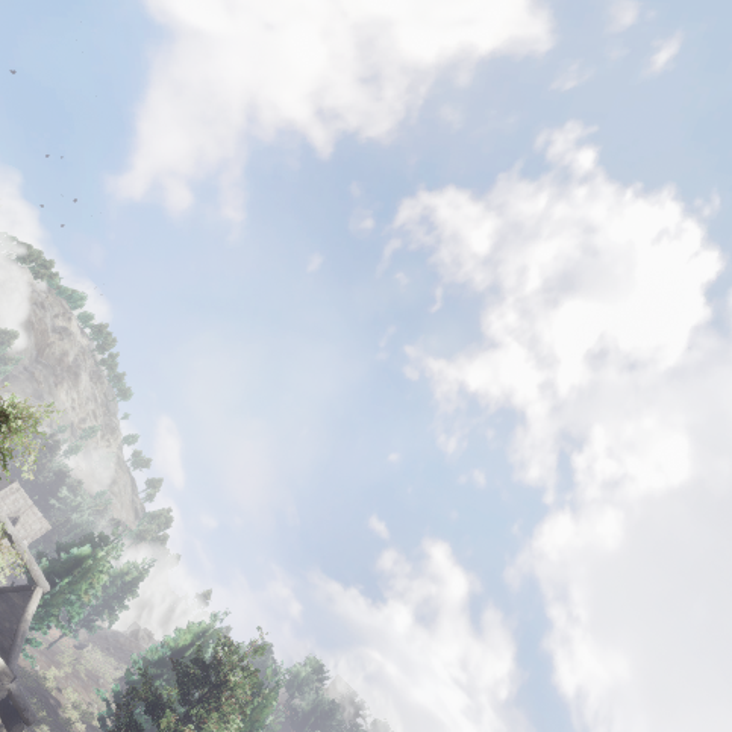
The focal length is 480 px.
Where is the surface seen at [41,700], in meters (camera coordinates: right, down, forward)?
(-24.45, 25.48, 38.61)

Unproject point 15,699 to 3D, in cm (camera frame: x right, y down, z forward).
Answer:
(-1404, 1349, 2058)

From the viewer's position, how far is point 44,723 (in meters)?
35.5

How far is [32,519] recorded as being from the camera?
4724 centimetres

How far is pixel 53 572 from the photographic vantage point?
103 ft

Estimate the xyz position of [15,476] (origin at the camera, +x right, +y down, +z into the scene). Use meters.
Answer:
(-52.03, 16.54, 75.86)

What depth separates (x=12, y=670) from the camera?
20740 mm

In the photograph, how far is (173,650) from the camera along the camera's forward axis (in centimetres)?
3644

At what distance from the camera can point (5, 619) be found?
23.6 metres

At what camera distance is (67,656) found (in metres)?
57.9

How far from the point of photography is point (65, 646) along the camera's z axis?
60.8 meters

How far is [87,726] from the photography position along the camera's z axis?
4283 centimetres
